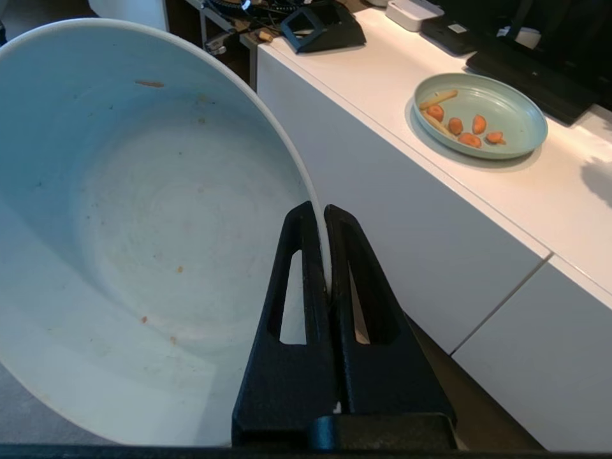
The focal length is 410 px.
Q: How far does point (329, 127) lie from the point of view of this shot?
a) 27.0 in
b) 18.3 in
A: a
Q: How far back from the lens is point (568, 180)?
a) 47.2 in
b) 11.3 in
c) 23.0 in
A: c
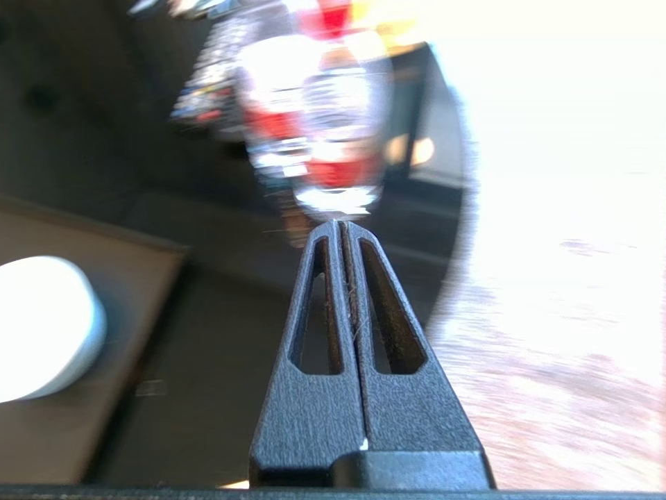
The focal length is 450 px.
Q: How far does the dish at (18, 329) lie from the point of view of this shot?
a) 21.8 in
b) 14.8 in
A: b
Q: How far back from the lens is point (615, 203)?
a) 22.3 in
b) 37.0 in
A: b
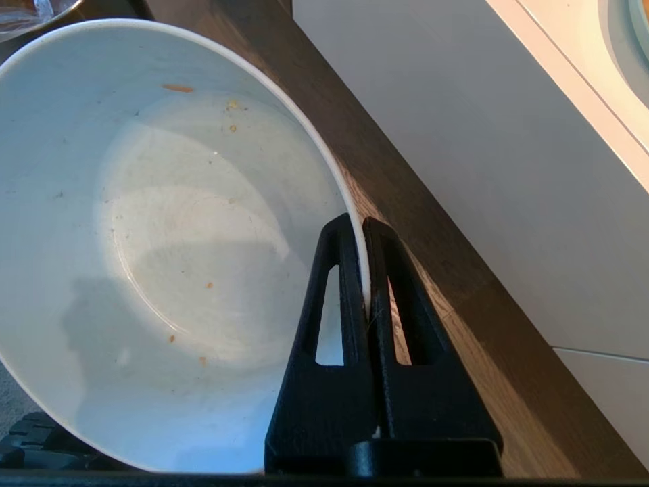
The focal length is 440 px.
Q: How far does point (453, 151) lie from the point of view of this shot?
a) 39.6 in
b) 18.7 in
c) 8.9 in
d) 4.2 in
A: b
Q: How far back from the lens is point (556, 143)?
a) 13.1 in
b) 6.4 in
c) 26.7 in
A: a
